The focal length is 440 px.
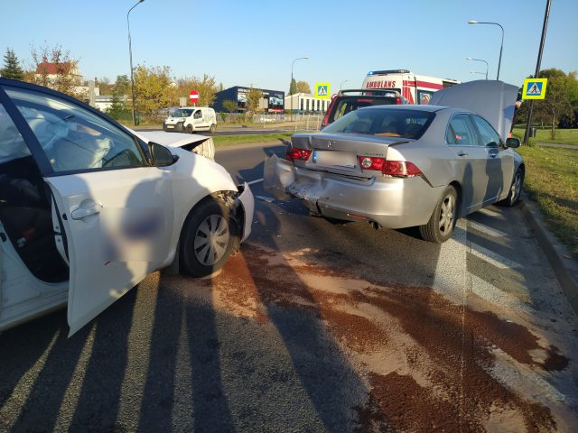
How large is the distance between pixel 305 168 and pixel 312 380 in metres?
3.05

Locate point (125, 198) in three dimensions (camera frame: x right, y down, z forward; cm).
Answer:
(-110, -12, 296)

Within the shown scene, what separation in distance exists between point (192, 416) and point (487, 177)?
5.24 m

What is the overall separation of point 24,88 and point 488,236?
5.51m

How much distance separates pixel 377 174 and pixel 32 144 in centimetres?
309

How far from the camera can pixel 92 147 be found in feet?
10.2

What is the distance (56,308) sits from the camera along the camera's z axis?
9.07 ft

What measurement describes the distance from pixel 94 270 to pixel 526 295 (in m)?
3.67

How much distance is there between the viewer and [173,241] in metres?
3.49

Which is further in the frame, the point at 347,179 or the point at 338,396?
the point at 347,179

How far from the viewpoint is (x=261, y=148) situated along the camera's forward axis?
18219 mm

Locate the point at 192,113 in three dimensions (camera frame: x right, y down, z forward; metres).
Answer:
(-6.48, -6.96, 29.64)

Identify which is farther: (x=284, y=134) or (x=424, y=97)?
(x=284, y=134)

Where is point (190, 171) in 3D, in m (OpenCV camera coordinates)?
(-0.83, -0.37, 3.67)

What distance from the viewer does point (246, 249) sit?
4.90 meters

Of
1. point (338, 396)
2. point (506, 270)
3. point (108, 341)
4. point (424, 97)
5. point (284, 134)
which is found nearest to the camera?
point (338, 396)

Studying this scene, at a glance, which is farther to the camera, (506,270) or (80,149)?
(506,270)

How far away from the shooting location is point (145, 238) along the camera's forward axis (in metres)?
3.16

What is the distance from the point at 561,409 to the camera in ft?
8.11

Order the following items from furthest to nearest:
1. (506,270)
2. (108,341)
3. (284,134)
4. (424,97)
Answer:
(284,134)
(424,97)
(506,270)
(108,341)

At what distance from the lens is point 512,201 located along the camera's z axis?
784 centimetres

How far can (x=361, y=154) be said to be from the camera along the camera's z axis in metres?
4.60

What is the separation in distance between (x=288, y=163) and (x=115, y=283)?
3079mm
